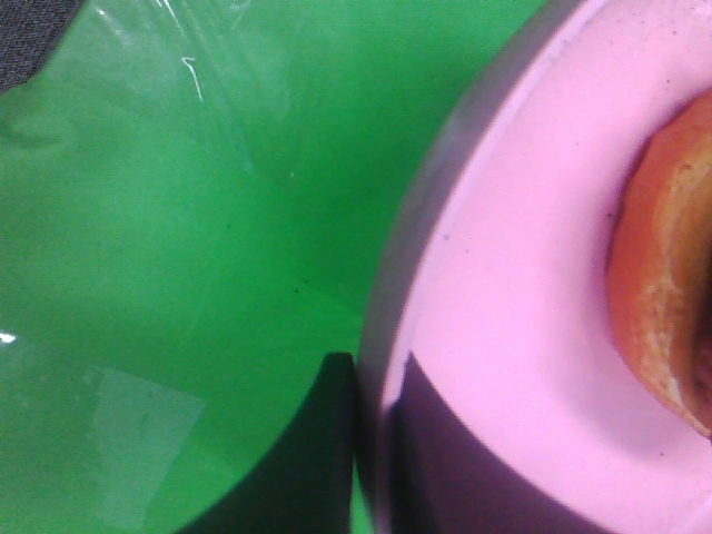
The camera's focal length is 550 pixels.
**Question:** How far off is the spot at (496, 90) from whoever took this picture?
**Answer:** Around 8.8 cm.

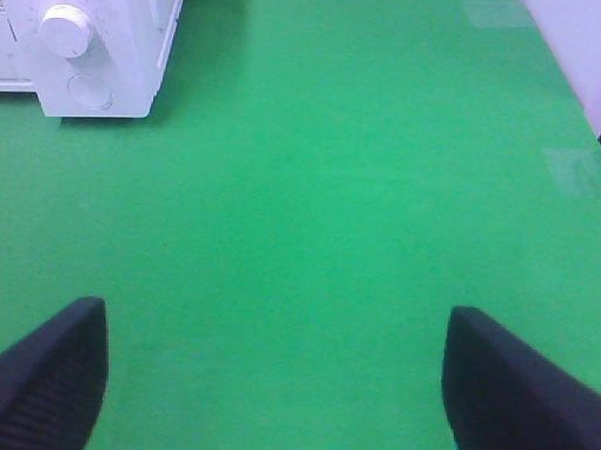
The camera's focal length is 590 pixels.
**Question:** How far off is the spot at (172, 88) from whoever took this picture?
**Answer:** Around 55.5 cm.

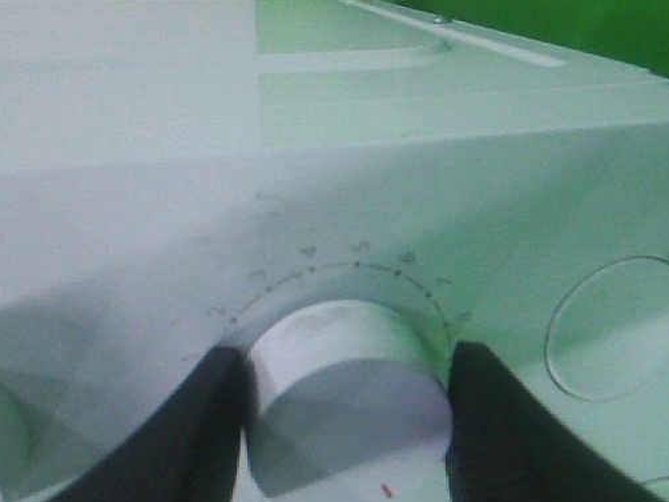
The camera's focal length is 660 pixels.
**Question:** How far off is the spot at (327, 128) from whoever took this picture?
**Answer:** Around 11.2 cm.

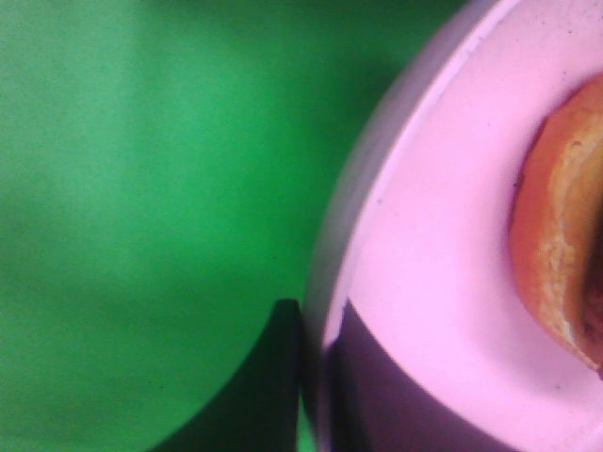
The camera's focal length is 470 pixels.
**Question:** How far off is the spot at (153, 22) from whoever took this picture?
**Answer:** Around 17.4 cm.

